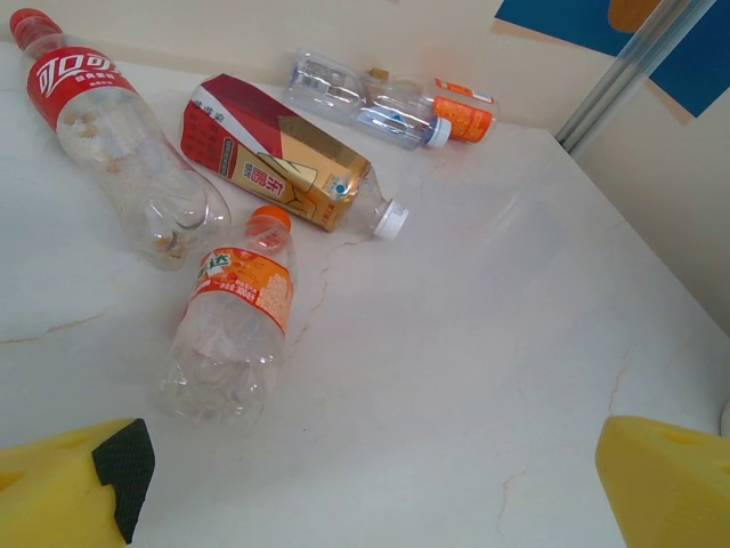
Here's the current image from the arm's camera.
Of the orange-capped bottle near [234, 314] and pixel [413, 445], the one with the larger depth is pixel [413, 445].
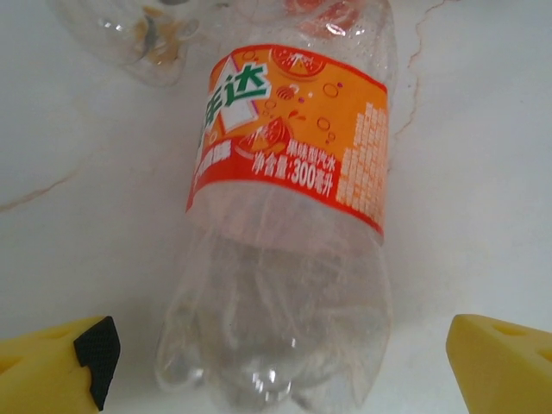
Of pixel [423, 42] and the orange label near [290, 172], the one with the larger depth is pixel [423, 42].
